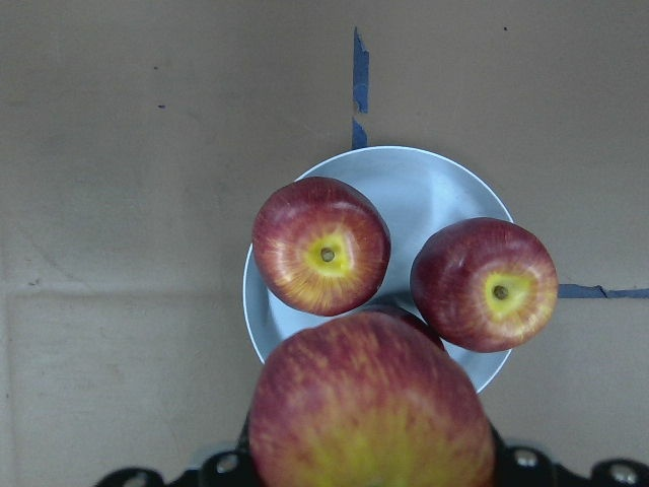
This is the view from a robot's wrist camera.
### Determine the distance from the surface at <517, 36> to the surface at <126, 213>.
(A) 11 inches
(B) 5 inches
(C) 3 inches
A

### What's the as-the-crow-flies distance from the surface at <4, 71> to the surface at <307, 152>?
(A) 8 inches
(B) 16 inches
A

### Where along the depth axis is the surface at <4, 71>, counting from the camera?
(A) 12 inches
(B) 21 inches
A

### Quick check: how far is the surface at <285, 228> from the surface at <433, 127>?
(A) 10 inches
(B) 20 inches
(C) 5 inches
C

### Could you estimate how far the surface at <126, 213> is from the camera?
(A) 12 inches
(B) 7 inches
A

